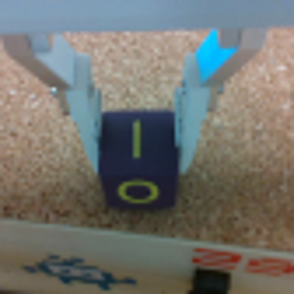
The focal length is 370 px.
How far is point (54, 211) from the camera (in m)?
0.189
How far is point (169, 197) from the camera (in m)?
0.186
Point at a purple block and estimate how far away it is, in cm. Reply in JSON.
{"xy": [138, 166], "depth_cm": 17.2}
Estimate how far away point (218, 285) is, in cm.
21.3
